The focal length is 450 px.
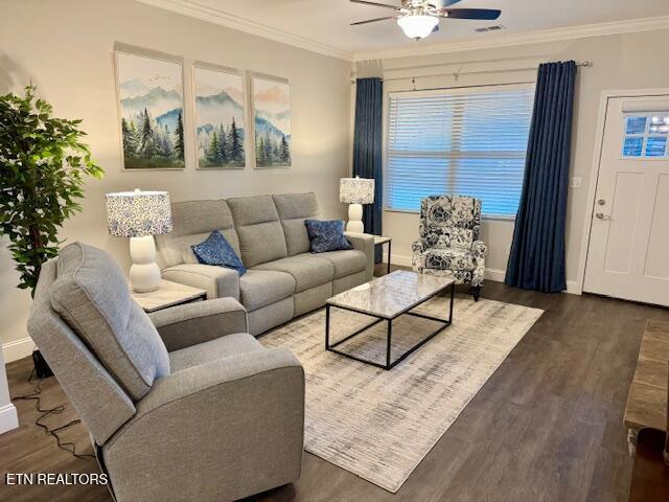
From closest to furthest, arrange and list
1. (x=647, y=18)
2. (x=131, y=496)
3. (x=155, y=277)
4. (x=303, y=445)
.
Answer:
(x=131, y=496)
(x=303, y=445)
(x=155, y=277)
(x=647, y=18)

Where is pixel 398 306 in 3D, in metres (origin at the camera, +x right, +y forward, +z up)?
(0.45, 3.14, -0.39)

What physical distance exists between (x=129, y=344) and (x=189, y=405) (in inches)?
11.8

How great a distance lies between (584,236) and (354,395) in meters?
3.33

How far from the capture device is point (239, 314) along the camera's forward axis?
248 cm

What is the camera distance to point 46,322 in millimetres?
1365

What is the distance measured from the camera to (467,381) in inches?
115

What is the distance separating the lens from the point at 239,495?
177 centimetres

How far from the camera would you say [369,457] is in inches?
85.7

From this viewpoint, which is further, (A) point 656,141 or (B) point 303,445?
(A) point 656,141

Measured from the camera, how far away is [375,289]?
140 inches

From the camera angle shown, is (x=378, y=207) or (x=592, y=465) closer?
(x=592, y=465)

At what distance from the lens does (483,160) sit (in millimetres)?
5219

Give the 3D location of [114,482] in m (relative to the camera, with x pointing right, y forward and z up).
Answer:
(-0.76, 1.54, -0.80)

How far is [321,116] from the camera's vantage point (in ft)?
17.8

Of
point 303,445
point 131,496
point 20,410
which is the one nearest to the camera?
point 131,496

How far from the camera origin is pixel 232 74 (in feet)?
13.9

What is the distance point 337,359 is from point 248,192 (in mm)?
2152

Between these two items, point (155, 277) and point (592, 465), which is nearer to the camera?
point (592, 465)

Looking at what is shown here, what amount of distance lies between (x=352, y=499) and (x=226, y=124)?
342cm

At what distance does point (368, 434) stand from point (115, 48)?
10.5ft

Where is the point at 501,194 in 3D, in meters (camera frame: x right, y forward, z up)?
(1.92, 5.16, 0.65)

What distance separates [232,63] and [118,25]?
1.11 m
